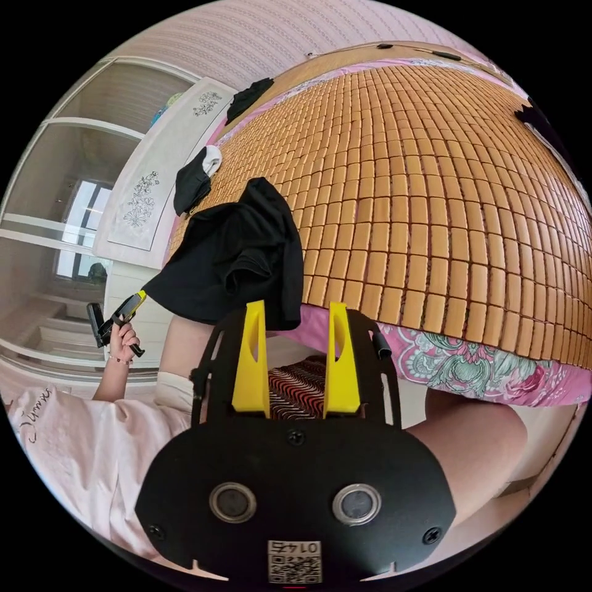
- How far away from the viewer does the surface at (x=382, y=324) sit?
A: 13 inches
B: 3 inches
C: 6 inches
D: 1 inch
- C
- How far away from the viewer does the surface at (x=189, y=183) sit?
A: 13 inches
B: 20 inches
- B
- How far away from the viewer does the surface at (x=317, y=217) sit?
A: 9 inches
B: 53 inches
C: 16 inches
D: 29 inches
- A
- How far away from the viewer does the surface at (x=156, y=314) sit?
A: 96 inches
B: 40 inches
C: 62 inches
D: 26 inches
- B
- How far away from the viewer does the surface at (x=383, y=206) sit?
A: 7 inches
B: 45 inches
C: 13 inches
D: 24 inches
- A
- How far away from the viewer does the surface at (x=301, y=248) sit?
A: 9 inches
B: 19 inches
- A
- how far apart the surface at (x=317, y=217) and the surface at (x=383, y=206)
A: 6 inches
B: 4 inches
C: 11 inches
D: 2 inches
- B
